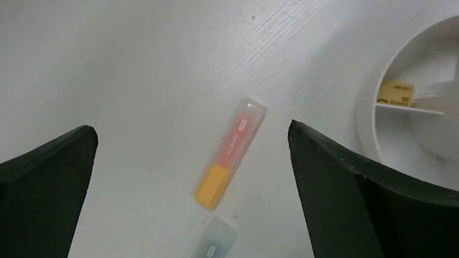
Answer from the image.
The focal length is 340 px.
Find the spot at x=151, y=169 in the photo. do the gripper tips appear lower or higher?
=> higher
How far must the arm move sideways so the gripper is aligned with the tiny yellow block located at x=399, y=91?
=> right: 6.3 inches
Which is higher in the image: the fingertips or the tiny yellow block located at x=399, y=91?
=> the tiny yellow block located at x=399, y=91
